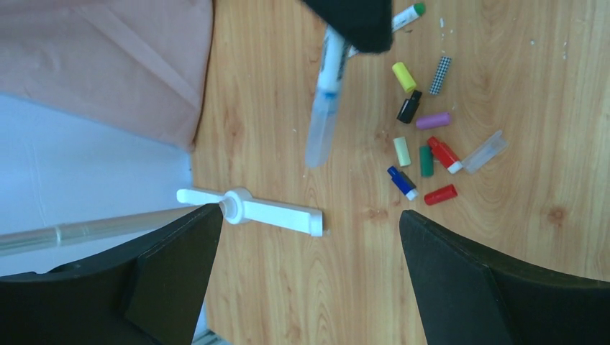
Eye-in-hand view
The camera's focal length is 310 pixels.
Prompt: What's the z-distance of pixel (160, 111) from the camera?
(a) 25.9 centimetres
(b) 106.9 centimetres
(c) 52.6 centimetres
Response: (c) 52.6 centimetres

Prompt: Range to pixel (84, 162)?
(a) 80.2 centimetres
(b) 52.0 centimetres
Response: (b) 52.0 centimetres

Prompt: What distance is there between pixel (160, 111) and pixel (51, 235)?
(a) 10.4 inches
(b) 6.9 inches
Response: (a) 10.4 inches

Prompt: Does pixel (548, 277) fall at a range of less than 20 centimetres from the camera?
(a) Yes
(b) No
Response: (a) Yes

